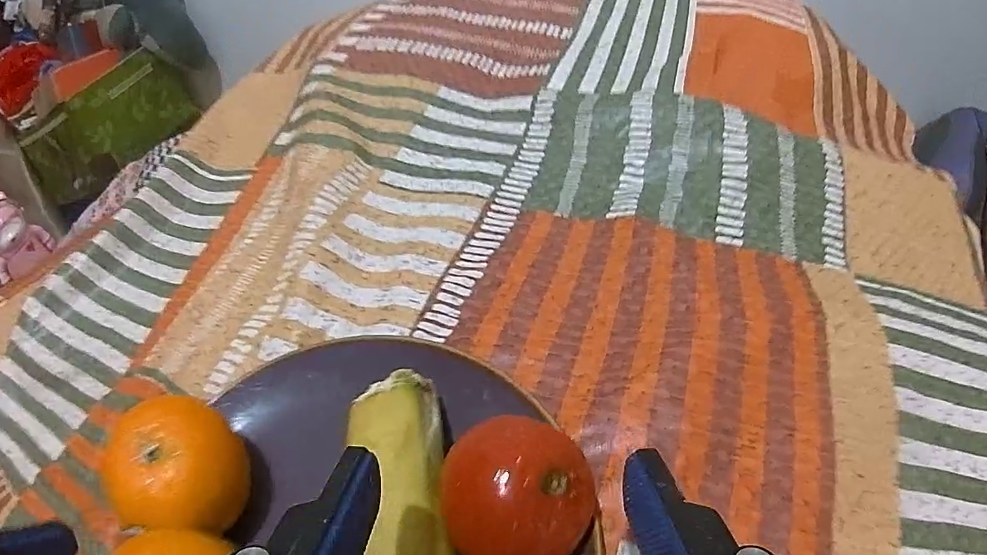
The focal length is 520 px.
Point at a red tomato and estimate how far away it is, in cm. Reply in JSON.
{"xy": [515, 480], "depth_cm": 13.8}
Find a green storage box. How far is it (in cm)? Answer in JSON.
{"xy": [137, 105], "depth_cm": 108.3}
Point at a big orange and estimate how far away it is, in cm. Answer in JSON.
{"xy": [173, 465], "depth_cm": 15.4}
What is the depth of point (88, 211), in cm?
78.9
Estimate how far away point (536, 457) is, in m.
0.142
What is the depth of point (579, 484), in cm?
14.0
